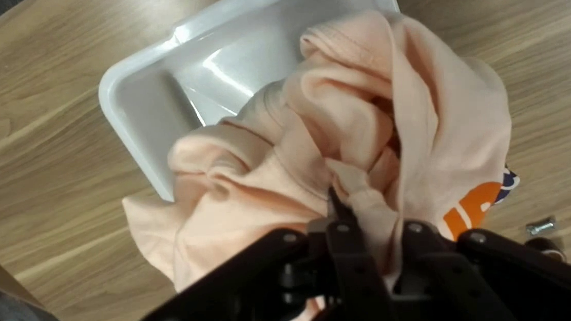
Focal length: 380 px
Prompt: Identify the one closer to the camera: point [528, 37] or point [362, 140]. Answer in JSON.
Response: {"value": "point [362, 140]"}

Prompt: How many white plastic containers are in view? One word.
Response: One

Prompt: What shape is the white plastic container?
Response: It looks rectangular with rounded corners.

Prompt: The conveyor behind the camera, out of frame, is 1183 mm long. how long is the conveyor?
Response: 1183 mm

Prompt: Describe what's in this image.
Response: A black gripper is at a crumpled peach cloth with an orange and navy print, lying partly over a white plastic container on a wood-grain surface.

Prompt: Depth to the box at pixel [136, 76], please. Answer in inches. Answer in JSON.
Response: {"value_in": 14.0}

